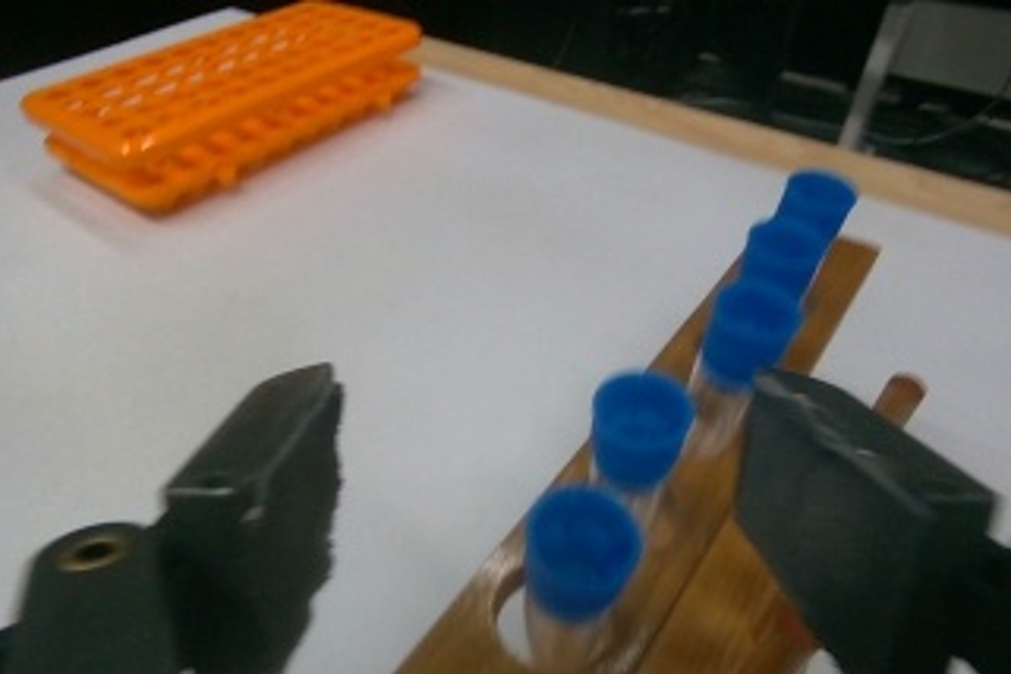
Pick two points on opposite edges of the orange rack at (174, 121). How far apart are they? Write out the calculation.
True span: about 24.1 cm
Edge pixels: (65, 163), (414, 46)
Apparent span = sqrt((414 - 65)^2 + (163 - 46)^2) = 368 px
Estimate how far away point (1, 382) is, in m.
0.304
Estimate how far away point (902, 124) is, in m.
1.778
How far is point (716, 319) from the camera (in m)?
0.134
